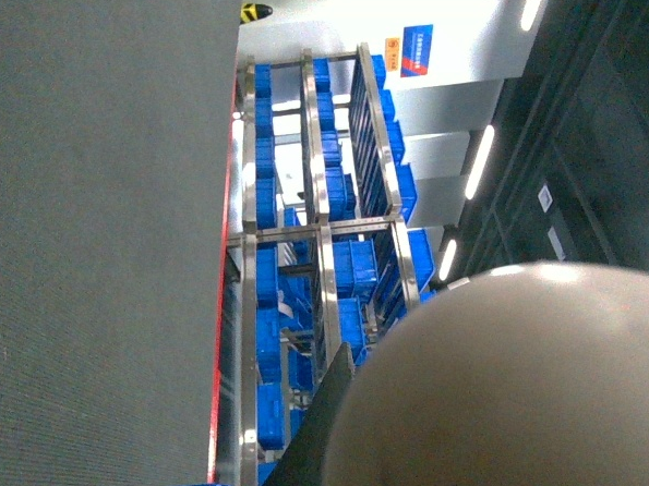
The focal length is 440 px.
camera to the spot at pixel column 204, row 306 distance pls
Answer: 65.5 cm
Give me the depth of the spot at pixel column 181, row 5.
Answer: 65.2 cm
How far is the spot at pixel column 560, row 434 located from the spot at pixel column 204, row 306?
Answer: 63.7 cm
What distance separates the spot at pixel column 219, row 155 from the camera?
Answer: 81.2 cm
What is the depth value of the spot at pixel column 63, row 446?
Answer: 30.4 cm
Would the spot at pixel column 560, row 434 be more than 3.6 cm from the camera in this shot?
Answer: Yes
